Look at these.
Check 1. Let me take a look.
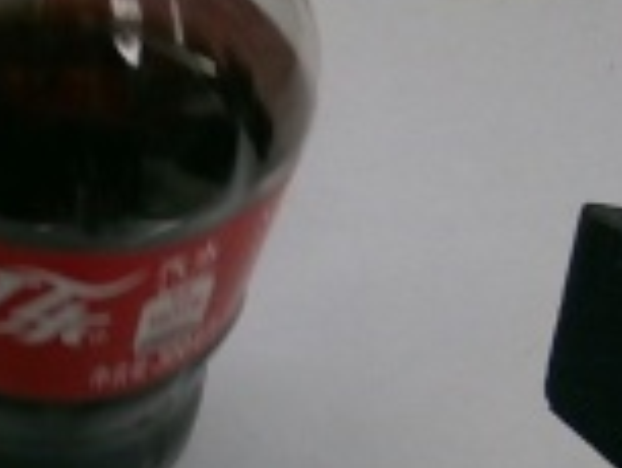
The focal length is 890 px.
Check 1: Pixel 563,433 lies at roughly 22.0cm from the camera.
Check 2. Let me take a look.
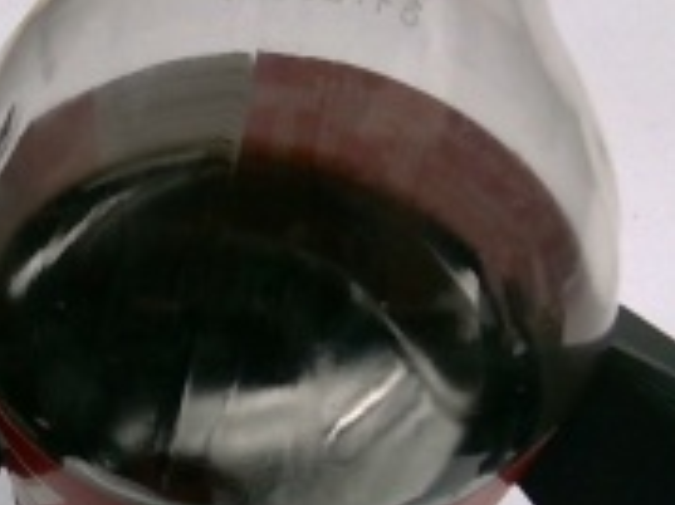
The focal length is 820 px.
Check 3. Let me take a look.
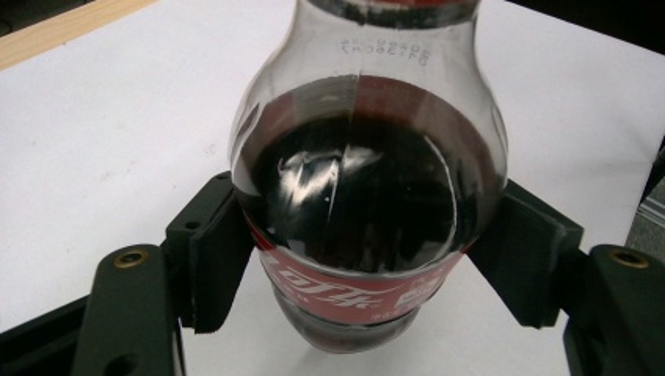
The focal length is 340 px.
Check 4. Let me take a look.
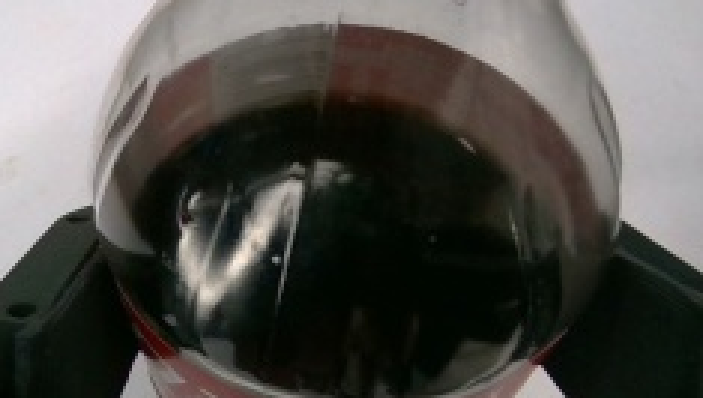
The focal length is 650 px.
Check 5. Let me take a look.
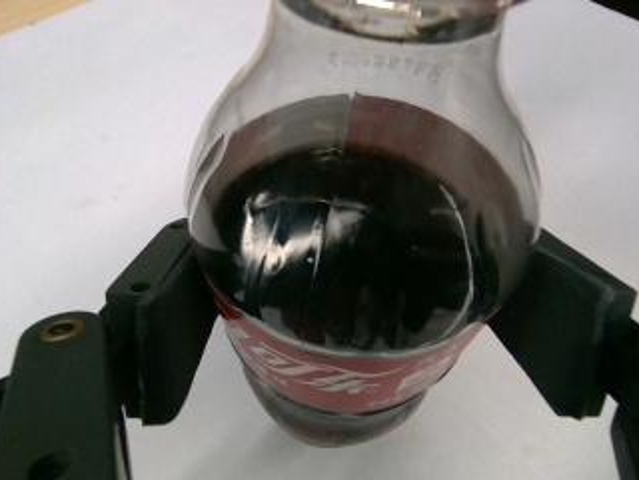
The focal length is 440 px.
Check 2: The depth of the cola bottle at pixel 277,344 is 7.1cm.
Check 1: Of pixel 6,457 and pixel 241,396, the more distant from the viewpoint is pixel 241,396.
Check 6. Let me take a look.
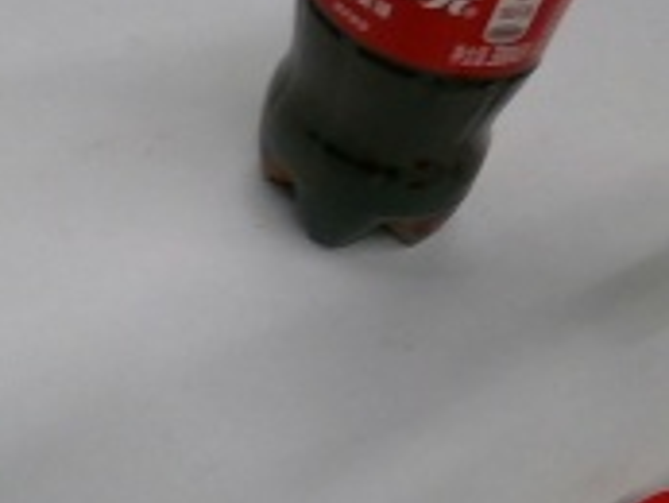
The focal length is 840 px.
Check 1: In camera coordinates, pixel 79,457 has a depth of 13.5cm.
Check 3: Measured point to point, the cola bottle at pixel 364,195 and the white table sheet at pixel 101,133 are 28.3cm apart.
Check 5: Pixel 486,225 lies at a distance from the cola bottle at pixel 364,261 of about 2.2cm.
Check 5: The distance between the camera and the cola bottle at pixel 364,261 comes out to 6.9cm.
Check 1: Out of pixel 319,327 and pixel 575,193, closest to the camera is pixel 319,327.
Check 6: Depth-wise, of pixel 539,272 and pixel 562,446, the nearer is pixel 562,446.
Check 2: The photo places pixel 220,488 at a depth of 6.8cm.
